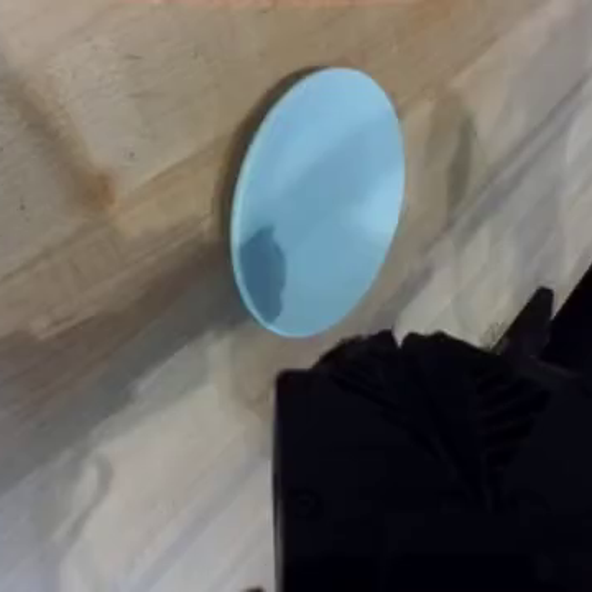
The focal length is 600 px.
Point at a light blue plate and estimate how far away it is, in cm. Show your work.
Position in the image: (319, 194)
Endpoints: (274, 331), (360, 73)
Apparent size = √((360 - 274)² + (331 - 73)²) = 272 px
Real size ≈ 11.2 cm
Distance = focal length × real size / apparent size = 600 × 11.2 / 272 = 24.7 cm
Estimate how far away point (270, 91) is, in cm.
22.3
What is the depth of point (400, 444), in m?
0.141
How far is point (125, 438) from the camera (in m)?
0.221
